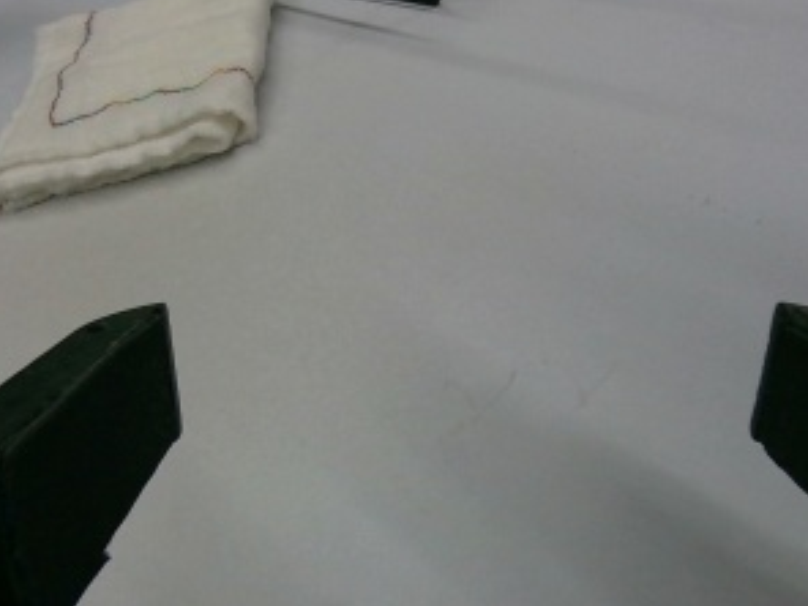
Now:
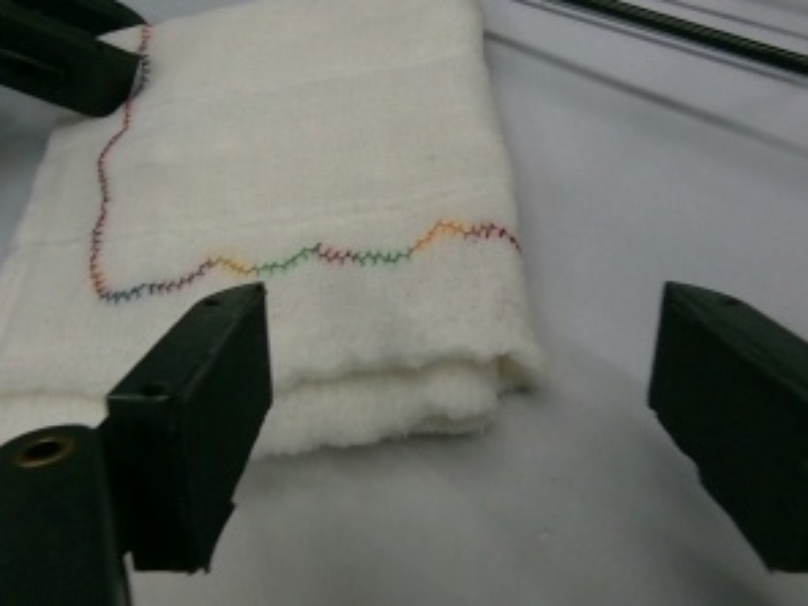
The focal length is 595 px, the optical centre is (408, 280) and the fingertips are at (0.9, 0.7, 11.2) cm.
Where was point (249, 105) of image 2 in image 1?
[140, 39]
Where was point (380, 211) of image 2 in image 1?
[191, 71]
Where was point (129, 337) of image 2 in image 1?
[66, 138]
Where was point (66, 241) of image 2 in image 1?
[39, 109]
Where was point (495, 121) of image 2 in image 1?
[259, 33]
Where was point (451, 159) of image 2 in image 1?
[229, 47]
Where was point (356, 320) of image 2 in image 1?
[170, 111]
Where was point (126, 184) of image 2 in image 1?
[72, 79]
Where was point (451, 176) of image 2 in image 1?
[227, 53]
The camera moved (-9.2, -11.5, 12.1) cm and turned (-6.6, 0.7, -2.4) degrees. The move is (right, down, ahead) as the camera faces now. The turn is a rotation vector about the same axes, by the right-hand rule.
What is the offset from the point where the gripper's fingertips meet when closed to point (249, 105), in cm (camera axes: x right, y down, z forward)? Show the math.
In image 1: (140, 39)
Lens distortion: small
With the camera's turn undone = (140, 39) rotated by (6.6, -0.7, 2.4) degrees = (128, -59)
Disparity in y = -59 - 105 = -164 px
Pixels from centre = -59 - 280 = -339 px
Depth = (focal length · move down - pixels from centre · move ahead) / disparity = (595 · (-11.5) - (-339) · 12.1) / (-164) = (-6842.5 - (-4101.9)) / (-164) = -2740.6 / (-164) = 16.7 cm
Right of the camera = (x - centre x) · depth / focal length = (249 - 408) · 16.7 / 595 = -4.5 cm
Down from the camera = (y - centre y) · depth / focal length = (105 - 280) · 16.7 / 595 = -4.9 cm
From the fingertips = (right, down, depth) - fingertips = (-4.5, -4.9, 16.7) - (0.9, 0.7, 11.2) = (-5.4, -5.6, 5.5) cm
Between the fingers? no
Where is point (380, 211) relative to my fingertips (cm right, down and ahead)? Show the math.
In image 1: (191, 71)
Lens distortion: small
With the camera's turn undone = (191, 71) rotated by (6.6, -0.7, 2.4) degrees = (182, -21)
Disparity in y = -21 - 211 = -232 px
Pixels from centre = -21 - 280 = -301 px
Depth = (focal length · move down - pixels from centre · move ahead) / disparity = (595 · (-11.5) - (-301) · 12.1) / (-232) = (-6842.5 - (-3642.1)) / (-232) = -3200.4 / (-232) = 13.8 cm
Right of the camera = (x - centre x) · depth / focal length = (380 - 408) · 13.8 / 595 = -0.6 cm
Down from the camera = (y - centre y) · depth / focal length = (211 - 280) · 13.8 / 595 = -1.6 cm
From the fingertips = (right, down, depth) - fingertips = (-0.6, -1.6, 13.8) - (0.9, 0.7, 11.2) = (-1.5, -2.3, 2.6) cm
Between the fingers? no
